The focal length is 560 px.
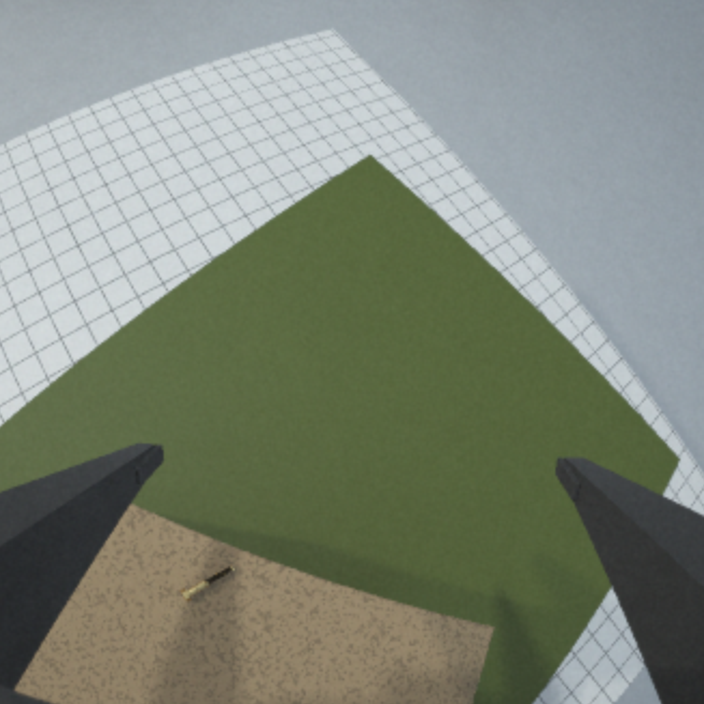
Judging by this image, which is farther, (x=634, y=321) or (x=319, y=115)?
(x=634, y=321)

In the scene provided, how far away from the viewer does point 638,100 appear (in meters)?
1.686

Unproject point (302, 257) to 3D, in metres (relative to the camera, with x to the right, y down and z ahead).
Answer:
(-0.034, -0.065, 0.377)

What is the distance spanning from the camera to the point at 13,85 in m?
1.097

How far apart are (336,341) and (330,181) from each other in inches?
5.14

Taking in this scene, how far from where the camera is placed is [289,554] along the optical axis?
0.302 m

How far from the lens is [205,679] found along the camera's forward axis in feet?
0.602

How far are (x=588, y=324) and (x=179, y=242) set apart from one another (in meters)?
0.317

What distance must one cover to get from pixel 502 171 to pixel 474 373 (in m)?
1.115

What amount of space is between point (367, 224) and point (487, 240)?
10.0cm

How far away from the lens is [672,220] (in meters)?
1.458

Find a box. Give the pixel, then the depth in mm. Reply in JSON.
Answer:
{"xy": [255, 653], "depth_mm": 192}

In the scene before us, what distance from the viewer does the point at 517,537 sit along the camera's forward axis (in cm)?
33.7

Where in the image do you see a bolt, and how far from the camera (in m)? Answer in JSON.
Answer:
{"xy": [203, 584], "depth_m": 0.194}

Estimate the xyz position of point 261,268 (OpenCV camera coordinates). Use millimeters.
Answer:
(-61, -56, 366)

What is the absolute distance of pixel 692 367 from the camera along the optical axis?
1256 millimetres

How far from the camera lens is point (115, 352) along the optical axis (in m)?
0.321
